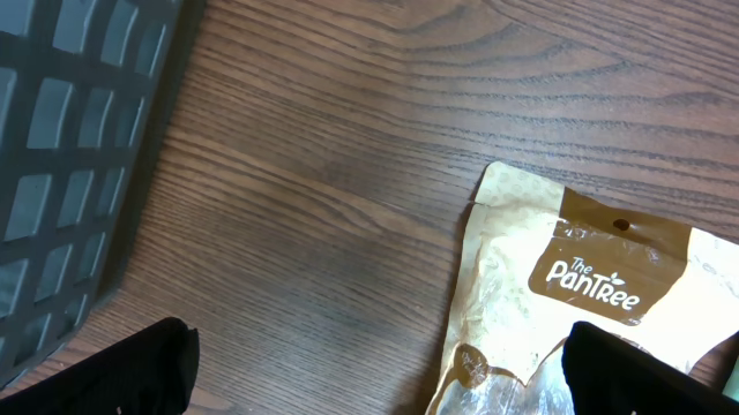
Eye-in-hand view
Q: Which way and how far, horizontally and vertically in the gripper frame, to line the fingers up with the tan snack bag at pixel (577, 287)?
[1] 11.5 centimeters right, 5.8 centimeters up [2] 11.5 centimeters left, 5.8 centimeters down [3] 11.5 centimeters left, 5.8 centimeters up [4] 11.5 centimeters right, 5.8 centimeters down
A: 4
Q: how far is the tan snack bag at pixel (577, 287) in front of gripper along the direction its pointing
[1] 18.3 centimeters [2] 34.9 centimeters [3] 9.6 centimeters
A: 3
